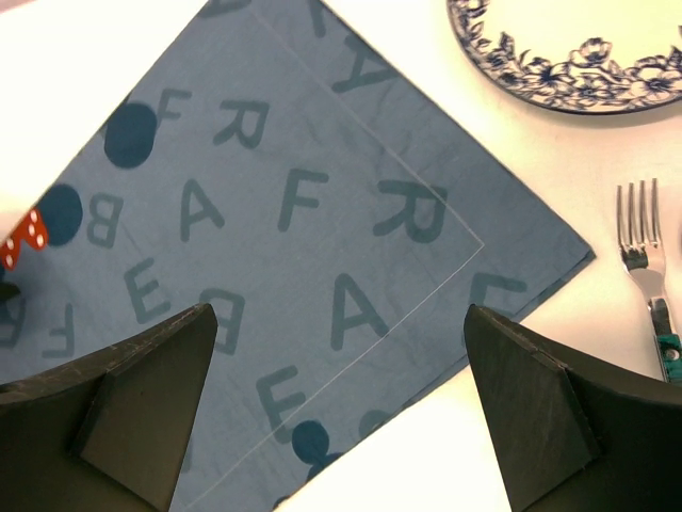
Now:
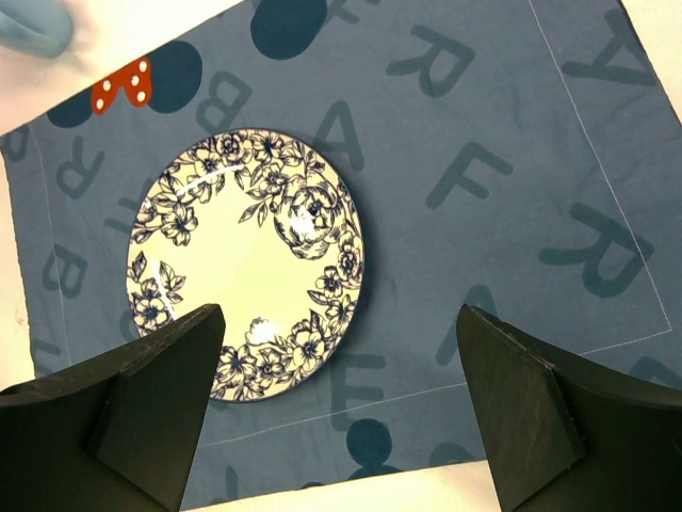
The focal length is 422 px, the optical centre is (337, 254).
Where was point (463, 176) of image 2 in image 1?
[296, 197]
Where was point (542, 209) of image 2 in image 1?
[360, 196]
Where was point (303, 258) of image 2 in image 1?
hidden
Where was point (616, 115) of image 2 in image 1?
[381, 107]
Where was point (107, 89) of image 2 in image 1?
[11, 246]
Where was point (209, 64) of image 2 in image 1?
[84, 193]
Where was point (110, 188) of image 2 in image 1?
[39, 325]
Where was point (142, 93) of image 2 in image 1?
[40, 237]
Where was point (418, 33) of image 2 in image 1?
[225, 107]
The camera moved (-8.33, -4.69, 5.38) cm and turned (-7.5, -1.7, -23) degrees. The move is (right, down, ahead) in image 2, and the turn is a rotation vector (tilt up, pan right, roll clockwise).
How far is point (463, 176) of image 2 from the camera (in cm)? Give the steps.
Match in image 1: (296, 197)
Lens distortion: small
Corrected for the turn = (296, 197) rotated by (7.5, 1.7, 23) degrees = (345, 132)
Shift in x = 345 - 463 = -118 px
Pixels from centre = 345 - 337 = 8 px
Depth = (focal length * move right - pixels from centre * move ahead) / shift = (422 * (-8.33) - 8 * 5.38) / (-118) = (-3515.26 - 43.04) / (-118) = -3558.3 / (-118) = 30.2 cm
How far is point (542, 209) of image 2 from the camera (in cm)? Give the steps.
Match in image 1: (360, 196)
Lens distortion: small
Corrected for the turn = (360, 196) rotated by (7.5, 1.7, 23) degrees = (406, 156)
Shift in x = 406 - 542 = -136 px
Pixels from centre = 406 - 337 = 69 px
Depth = (focal length * move right - pixels from centre * move ahead) / shift = (422 * (-8.33) - 69 * 5.38) / (-136) = (-3515.26 - 371.22) / (-136) = -3886.48 / (-136) = 28.6 cm
